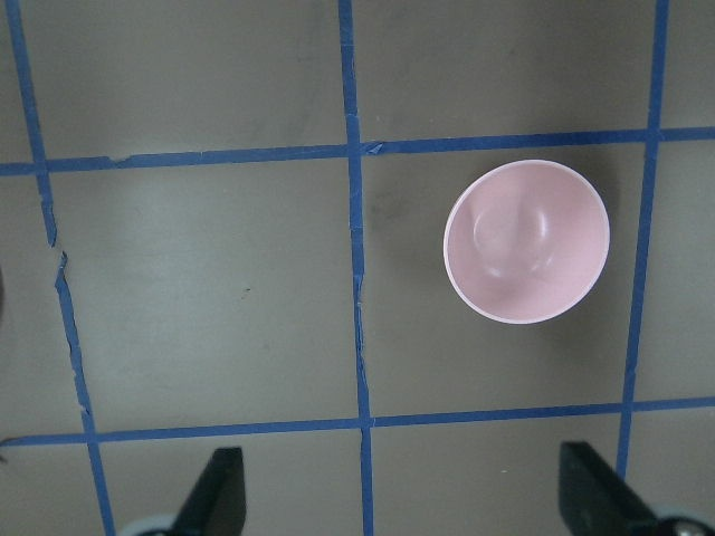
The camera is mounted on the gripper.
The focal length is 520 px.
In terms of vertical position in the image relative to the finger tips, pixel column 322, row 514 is further down.
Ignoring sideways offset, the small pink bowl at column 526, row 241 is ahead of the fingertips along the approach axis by 27 cm.
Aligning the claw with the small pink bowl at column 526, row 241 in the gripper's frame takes 12 cm to the right and 5 cm up.
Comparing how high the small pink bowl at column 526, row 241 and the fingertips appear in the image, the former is higher.
